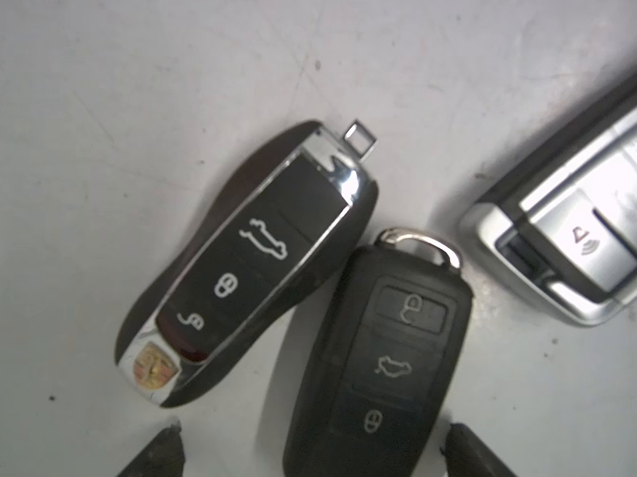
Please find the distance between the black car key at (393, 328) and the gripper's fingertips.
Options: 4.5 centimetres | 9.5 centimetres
4.5 centimetres
